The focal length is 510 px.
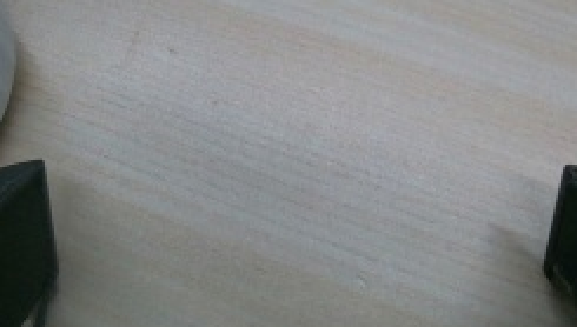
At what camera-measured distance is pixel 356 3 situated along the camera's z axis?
0.129m

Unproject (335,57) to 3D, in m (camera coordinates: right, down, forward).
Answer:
(0.011, -0.025, 0.122)

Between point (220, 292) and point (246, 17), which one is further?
point (246, 17)

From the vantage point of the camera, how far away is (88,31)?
12.2 cm

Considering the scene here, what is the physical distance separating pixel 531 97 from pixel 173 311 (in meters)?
0.091

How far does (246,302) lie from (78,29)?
0.077m

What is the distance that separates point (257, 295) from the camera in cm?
9.9

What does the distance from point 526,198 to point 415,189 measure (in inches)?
0.90

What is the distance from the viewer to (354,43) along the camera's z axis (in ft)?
0.406

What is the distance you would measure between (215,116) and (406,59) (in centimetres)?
4.7

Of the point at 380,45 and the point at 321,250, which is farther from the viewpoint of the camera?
the point at 380,45

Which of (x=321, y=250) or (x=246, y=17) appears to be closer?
(x=321, y=250)

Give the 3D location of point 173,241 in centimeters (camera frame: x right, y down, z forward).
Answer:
(-2.3, 1.6, 10.2)

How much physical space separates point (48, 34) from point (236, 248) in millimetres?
71

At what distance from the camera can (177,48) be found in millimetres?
121

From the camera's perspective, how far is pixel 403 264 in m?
0.103

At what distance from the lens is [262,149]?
111 millimetres

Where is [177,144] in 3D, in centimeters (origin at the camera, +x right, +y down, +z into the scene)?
(-2.4, -0.4, 11.1)

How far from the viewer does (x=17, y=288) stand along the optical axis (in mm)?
71

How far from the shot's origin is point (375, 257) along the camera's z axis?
0.103 meters
